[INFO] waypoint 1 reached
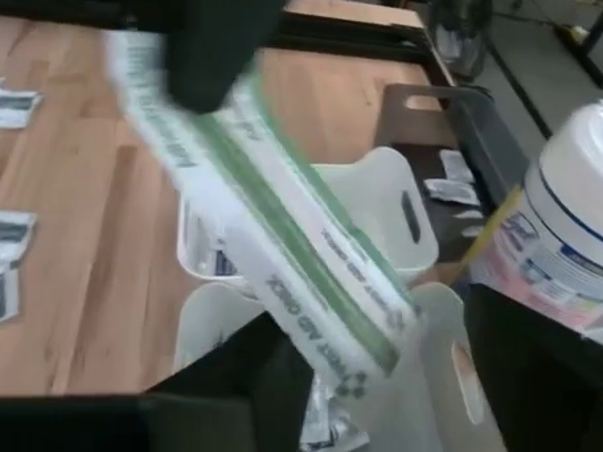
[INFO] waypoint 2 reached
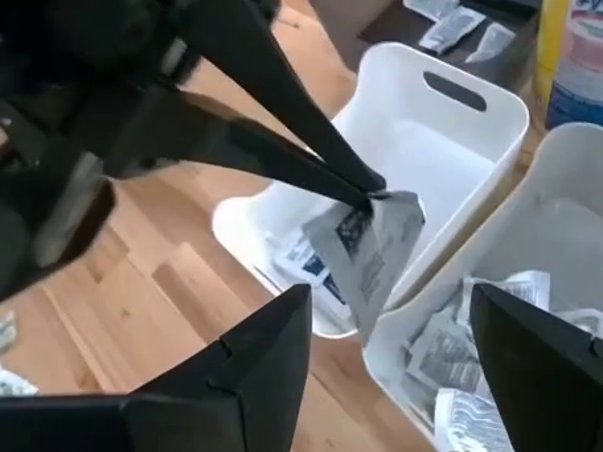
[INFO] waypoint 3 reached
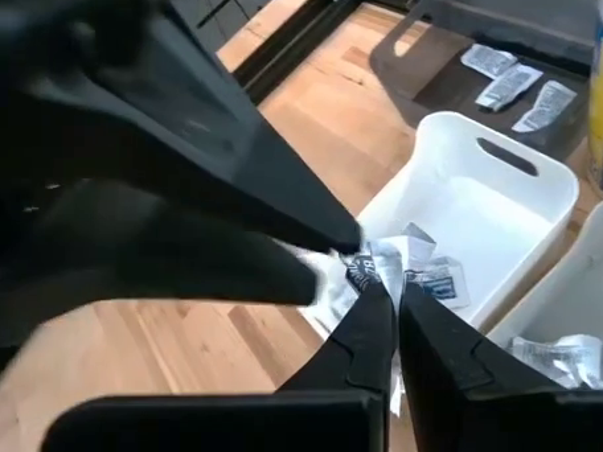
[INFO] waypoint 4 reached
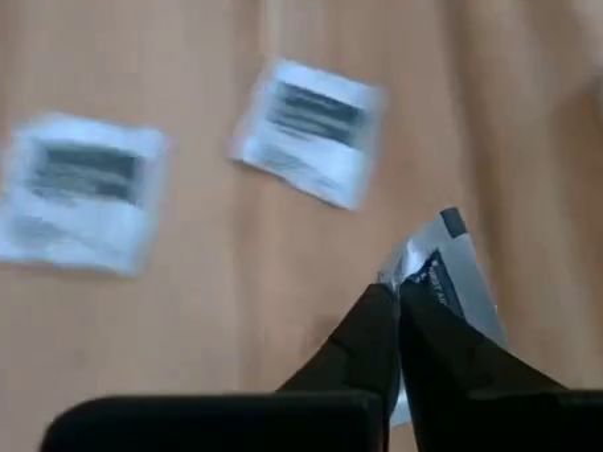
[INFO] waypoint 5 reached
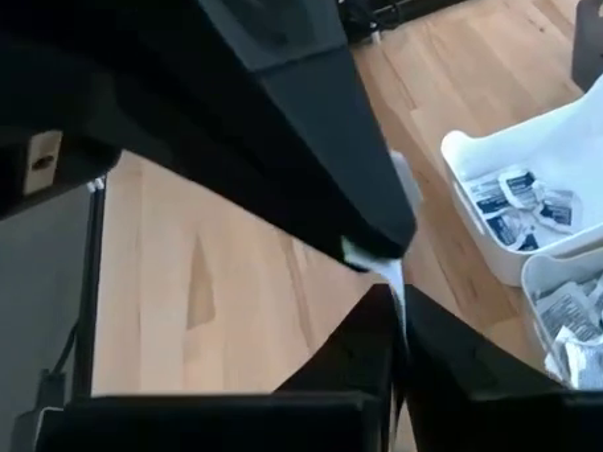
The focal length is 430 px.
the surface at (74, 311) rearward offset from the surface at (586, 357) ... 0.23 metres.
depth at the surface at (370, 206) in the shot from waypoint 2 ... 0.14 metres.
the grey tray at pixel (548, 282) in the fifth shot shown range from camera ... 0.33 metres.
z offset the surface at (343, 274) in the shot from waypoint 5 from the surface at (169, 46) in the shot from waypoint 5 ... 0.36 metres.
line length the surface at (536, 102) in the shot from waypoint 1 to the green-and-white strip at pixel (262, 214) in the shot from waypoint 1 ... 2.67 metres.
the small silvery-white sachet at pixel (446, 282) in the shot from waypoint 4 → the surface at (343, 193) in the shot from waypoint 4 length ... 0.07 metres.
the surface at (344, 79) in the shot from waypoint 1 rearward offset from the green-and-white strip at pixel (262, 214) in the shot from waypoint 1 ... 0.52 metres.
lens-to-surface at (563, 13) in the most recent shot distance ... 0.52 metres.
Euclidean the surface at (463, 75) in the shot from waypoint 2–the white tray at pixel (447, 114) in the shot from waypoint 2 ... 0.05 metres.
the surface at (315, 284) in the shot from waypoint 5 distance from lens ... 0.43 metres.
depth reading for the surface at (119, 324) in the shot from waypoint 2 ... 0.40 metres.
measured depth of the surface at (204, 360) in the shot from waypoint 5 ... 0.42 metres.
